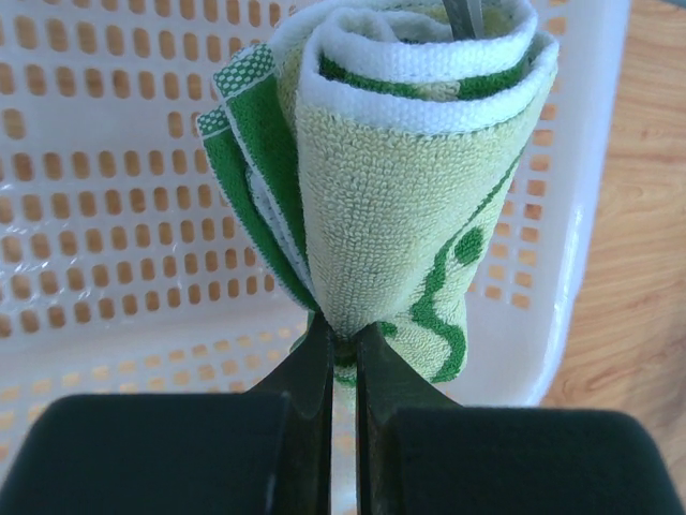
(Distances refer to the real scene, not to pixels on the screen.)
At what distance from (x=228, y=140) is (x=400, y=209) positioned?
1.75 inches

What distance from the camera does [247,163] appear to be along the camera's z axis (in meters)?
0.101

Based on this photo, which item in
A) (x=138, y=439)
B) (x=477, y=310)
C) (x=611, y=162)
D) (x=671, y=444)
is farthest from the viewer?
(x=671, y=444)

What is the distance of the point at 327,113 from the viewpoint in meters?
0.077

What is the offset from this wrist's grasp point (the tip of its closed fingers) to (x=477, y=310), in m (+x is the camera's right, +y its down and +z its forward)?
(0.065, 0.005, 0.060)

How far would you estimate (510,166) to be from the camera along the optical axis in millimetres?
96

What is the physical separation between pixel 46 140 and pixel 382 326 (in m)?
0.151

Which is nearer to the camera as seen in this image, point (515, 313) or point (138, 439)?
point (138, 439)

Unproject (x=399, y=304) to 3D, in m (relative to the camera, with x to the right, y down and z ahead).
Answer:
(0.014, 0.013, 0.120)

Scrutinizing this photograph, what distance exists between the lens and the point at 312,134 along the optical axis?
0.268 feet

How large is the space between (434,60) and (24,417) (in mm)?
224

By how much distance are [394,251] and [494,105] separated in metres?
0.037

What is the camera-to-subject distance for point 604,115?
16.0 cm

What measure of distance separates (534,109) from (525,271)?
11.6 cm

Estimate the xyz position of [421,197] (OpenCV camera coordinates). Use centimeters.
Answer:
(1.5, -1.3, 8.7)

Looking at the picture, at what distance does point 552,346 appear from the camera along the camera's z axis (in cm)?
18.7

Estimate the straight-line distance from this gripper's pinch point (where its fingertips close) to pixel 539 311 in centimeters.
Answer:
9.5

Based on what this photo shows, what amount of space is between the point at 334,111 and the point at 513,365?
0.539 ft

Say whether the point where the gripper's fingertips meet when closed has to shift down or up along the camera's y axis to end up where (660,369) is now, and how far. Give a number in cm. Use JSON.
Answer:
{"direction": "down", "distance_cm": 10.9}

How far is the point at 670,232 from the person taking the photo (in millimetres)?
419

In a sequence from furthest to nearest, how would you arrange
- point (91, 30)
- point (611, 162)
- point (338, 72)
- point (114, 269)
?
point (611, 162), point (114, 269), point (91, 30), point (338, 72)

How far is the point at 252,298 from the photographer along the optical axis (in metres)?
0.221

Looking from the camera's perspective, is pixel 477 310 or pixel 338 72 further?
pixel 477 310

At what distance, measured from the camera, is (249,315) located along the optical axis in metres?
0.223

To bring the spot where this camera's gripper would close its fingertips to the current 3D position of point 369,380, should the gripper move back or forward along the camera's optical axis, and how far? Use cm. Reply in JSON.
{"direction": "back", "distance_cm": 6.5}

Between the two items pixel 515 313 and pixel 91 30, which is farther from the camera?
pixel 515 313

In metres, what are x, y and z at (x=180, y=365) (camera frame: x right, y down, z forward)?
(-0.087, 0.054, 0.214)
